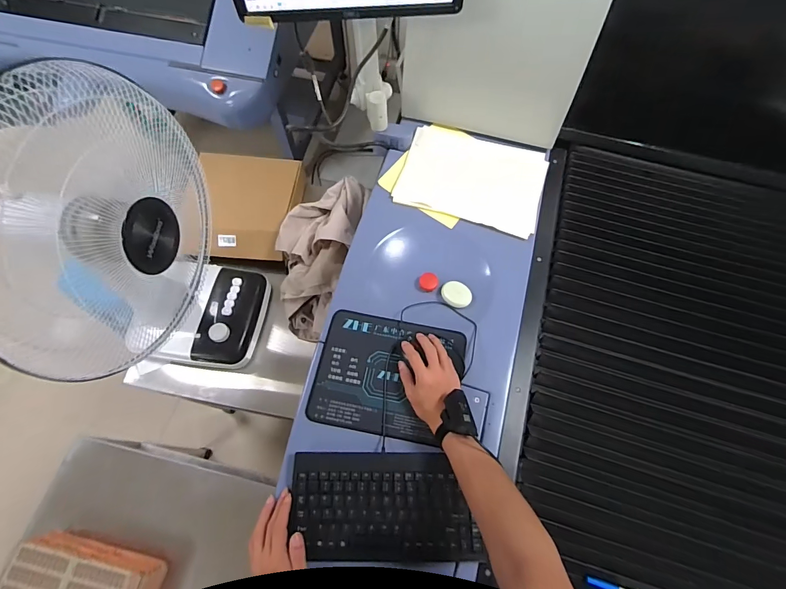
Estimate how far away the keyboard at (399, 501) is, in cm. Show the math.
Edges: (288, 531), (479, 532)
Real span ~ 28.9 cm
Span in the image = sqrt((479 - 288)**2 + (532 - 531)**2) = 191 px
Focal length ~ 380 px
Depth = focal length * real span / span in the image = 380 * 28.9 / 191 = 57.5 cm
